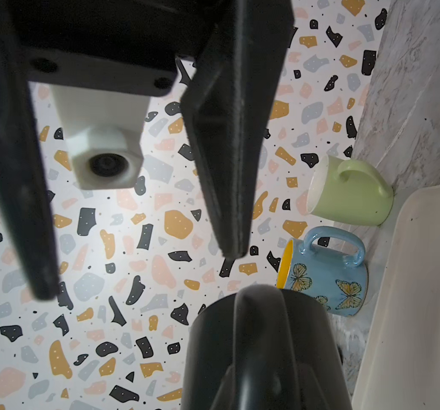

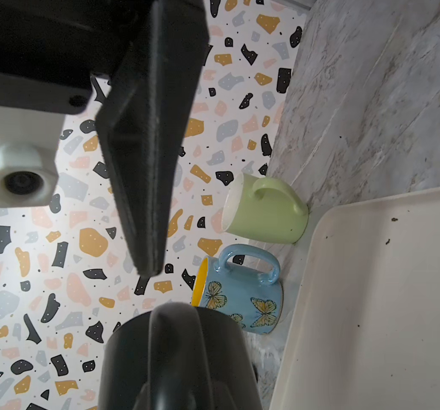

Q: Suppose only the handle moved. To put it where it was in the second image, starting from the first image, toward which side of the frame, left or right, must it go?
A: Left
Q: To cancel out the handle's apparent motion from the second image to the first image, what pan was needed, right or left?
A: Right
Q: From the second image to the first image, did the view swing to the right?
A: No
